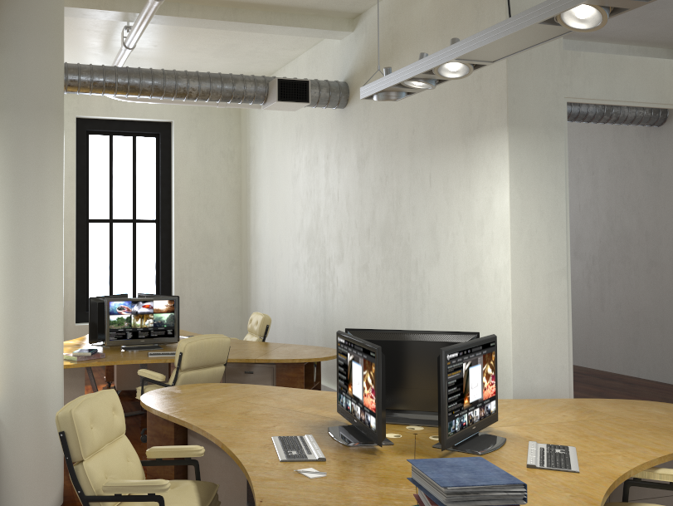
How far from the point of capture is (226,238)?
12.2 meters

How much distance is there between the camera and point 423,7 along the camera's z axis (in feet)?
23.5

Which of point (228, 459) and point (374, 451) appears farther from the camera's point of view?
point (228, 459)

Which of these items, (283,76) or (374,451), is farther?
(283,76)

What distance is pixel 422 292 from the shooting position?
723 centimetres

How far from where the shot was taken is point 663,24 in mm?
9292

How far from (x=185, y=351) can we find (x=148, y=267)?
1387 centimetres

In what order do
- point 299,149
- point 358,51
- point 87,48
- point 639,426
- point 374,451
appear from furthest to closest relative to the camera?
point 299,149 → point 87,48 → point 358,51 → point 639,426 → point 374,451

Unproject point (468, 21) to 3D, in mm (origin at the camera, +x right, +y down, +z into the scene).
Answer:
(1117, -1995, 6521)

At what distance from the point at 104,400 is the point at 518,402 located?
2880 millimetres

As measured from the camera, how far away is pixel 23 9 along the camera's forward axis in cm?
475

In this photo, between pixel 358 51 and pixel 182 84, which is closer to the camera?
pixel 182 84

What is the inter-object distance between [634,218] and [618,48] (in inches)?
96.5

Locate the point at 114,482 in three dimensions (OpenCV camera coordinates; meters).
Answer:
(-1.07, 1.11, 3.46)

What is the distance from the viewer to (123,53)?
7.98 metres

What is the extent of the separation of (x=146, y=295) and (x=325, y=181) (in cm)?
262

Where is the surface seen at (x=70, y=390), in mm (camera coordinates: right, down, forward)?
(-2595, 1359, 6968)

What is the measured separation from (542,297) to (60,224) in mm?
3797

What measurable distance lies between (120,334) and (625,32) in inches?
278

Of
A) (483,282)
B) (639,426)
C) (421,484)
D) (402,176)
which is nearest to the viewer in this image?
(421,484)

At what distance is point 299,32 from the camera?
842cm

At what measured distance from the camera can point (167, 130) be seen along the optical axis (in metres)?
12.0

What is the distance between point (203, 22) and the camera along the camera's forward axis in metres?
7.86
